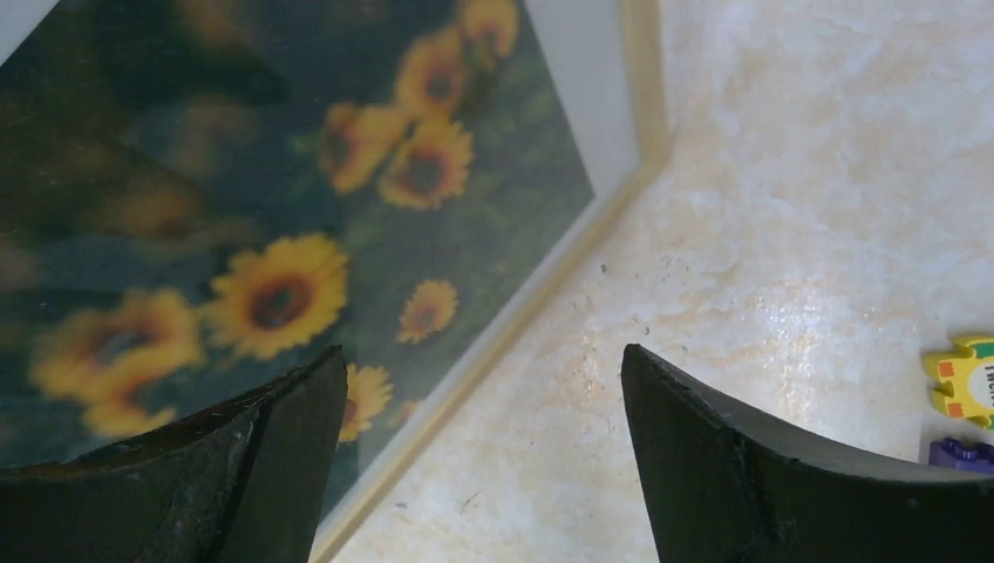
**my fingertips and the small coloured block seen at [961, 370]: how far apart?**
roughly 323 millimeters

